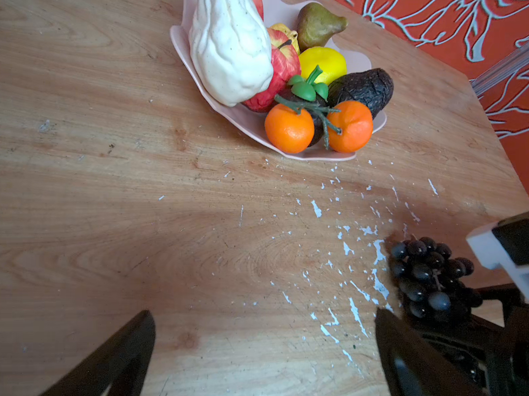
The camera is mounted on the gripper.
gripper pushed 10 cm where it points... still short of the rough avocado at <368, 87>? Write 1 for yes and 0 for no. 1
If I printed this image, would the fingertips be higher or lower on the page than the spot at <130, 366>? higher
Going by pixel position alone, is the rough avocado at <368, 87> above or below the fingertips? above
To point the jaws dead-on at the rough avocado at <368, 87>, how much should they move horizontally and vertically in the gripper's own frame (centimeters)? right 10.7 cm / up 7.6 cm
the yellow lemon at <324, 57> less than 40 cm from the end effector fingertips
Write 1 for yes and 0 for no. 1
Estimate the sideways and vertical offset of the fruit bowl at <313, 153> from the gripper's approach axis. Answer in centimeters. right 5.1 cm / up 2.1 cm
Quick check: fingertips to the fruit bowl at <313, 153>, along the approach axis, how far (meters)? 0.153 m
